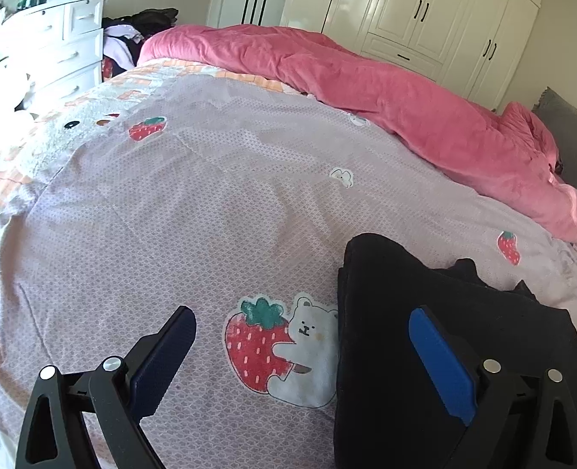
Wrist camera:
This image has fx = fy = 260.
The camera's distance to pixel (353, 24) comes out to 178.0 cm.
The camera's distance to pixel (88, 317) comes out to 14.9 cm.
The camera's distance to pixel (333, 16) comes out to 175.4 cm.
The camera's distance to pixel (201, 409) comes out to 13.2 cm.
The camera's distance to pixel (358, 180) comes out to 32.7 cm.
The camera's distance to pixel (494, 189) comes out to 39.3 cm.
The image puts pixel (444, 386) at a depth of 6.8 cm.
